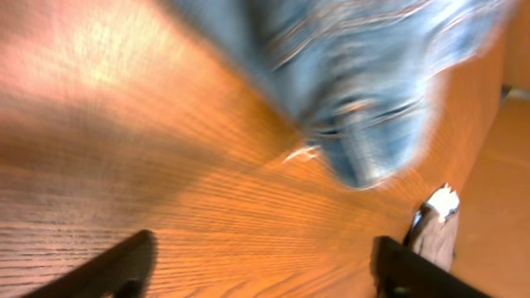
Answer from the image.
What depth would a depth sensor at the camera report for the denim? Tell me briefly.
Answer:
From where the picture was taken, the denim is about 133 mm away.
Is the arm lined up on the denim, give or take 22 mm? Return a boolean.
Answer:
False
